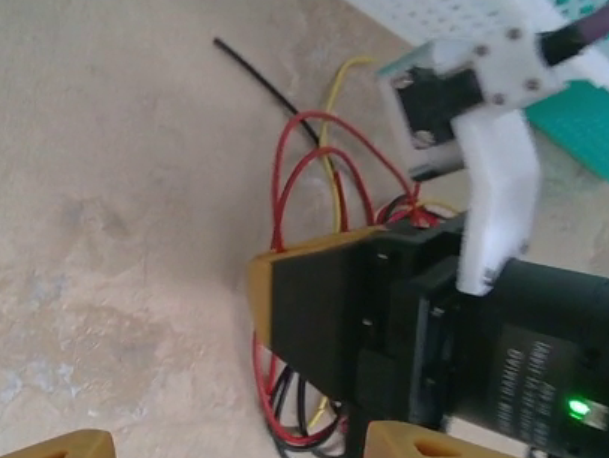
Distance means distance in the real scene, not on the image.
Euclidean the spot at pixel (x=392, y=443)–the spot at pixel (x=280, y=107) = 9.4 inches.
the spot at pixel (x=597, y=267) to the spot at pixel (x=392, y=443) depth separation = 19.2 inches.
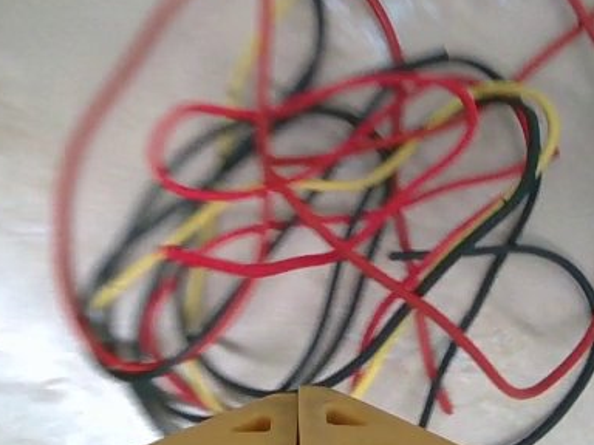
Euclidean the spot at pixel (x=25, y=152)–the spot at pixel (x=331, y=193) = 4.1 inches.
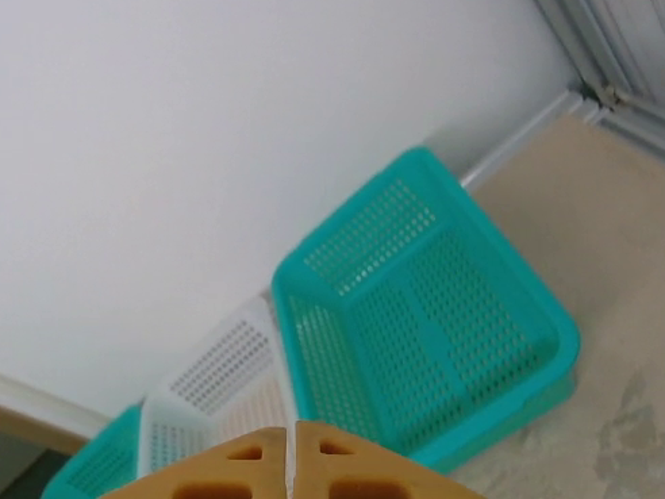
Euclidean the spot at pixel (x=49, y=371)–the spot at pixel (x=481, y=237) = 27.5 inches.
